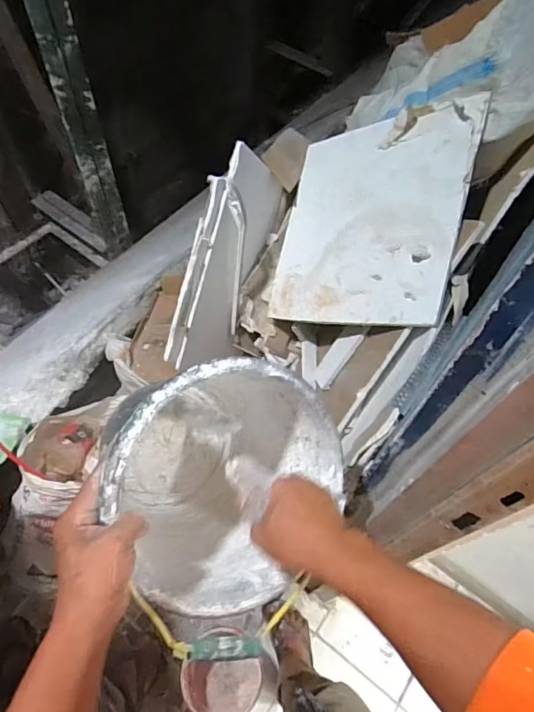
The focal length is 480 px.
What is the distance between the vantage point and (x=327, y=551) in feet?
1.422

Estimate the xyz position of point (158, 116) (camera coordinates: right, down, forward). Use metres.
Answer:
(-0.591, -1.305, 2.627)

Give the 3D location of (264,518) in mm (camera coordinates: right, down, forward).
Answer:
(-3, 161, 478)

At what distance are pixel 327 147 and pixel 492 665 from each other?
0.950m

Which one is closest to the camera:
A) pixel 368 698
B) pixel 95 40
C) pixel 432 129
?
pixel 432 129

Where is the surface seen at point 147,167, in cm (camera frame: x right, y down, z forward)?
(-66.4, -104.7, 268.0)

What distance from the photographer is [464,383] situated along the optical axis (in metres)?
0.395

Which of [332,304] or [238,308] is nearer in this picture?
[332,304]

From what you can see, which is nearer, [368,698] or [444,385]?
[444,385]

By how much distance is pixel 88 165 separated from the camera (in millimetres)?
1563

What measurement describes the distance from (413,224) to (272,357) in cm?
40.1

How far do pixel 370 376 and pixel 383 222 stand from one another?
283 millimetres

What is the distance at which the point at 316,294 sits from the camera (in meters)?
0.942

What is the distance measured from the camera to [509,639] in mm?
347

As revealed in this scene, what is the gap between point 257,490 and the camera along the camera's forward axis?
511mm

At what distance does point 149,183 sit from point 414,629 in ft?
9.005

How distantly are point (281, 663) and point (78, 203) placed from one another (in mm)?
1905

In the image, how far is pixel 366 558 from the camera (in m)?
0.429

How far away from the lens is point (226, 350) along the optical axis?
3.384 ft

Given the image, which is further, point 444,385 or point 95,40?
point 95,40

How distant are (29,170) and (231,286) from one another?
1418 mm

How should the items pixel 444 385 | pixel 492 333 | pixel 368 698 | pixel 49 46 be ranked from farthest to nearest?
1. pixel 49 46
2. pixel 368 698
3. pixel 444 385
4. pixel 492 333

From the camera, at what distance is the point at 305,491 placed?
487 millimetres
